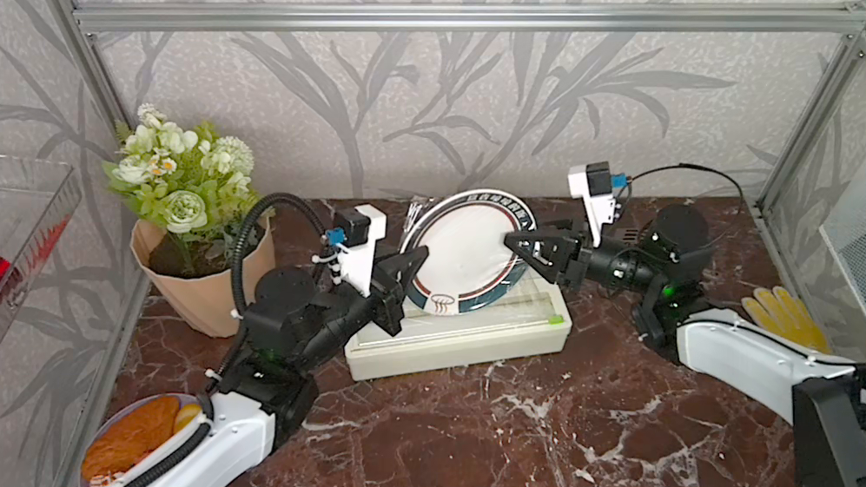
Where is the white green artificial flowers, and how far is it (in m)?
(185, 180), 0.869 m
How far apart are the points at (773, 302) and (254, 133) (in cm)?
95.2
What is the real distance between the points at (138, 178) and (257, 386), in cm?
38.5
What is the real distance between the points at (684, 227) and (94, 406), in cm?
91.2
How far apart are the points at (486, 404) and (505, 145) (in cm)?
48.4
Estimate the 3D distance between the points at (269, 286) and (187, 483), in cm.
18.8
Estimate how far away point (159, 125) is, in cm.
87.9
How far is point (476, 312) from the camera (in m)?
0.82
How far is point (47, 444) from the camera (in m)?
0.94
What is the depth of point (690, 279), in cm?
70.1
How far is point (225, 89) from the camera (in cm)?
108.1
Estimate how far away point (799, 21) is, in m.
0.96
